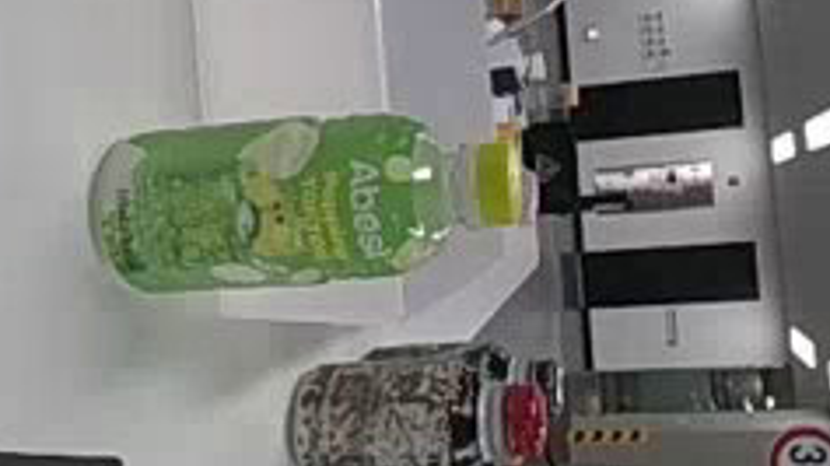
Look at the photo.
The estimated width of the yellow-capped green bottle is 0.06 m.
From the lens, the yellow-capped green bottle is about 0.27 m away.
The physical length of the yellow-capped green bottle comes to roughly 0.16 m.
